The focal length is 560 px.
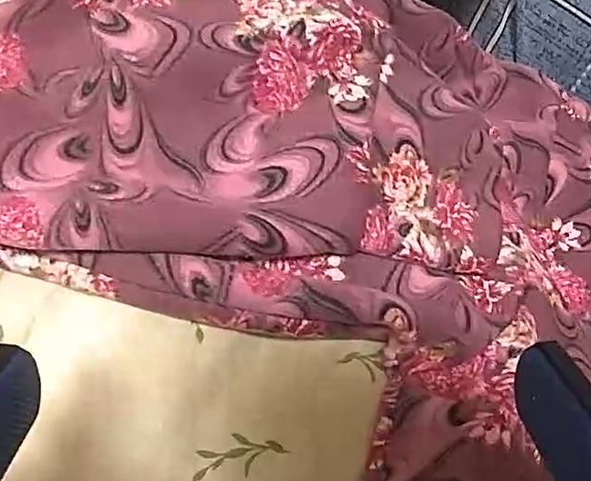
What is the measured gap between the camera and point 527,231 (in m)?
0.221

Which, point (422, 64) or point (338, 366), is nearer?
point (338, 366)

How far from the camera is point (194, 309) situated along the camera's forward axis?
16.3cm

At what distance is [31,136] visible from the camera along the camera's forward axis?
159 mm

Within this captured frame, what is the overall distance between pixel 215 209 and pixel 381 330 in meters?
0.063

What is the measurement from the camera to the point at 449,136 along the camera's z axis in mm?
204

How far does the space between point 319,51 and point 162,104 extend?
60 mm

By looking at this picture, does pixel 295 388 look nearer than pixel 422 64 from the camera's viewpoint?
Yes

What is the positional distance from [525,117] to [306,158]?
0.126 m

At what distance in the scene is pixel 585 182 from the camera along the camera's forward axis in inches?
9.07

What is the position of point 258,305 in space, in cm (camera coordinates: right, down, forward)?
(-1.1, 1.9, 16.3)

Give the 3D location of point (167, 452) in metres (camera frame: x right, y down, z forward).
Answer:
(-0.034, 0.058, 0.144)

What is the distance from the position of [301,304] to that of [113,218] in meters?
0.060

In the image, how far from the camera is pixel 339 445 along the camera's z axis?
0.157m

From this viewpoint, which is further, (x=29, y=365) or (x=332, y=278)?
(x=332, y=278)

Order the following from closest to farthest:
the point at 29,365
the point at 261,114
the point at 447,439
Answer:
the point at 29,365 < the point at 447,439 < the point at 261,114

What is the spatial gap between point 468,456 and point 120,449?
0.311 ft

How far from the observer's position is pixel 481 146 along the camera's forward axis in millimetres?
207

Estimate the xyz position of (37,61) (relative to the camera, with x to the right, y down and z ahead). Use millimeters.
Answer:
(-85, -57, 165)

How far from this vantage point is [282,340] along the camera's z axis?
0.170 meters

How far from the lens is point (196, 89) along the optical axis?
0.181 metres

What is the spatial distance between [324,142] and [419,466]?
10.7 centimetres

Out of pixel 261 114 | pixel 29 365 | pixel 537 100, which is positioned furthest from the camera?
pixel 537 100
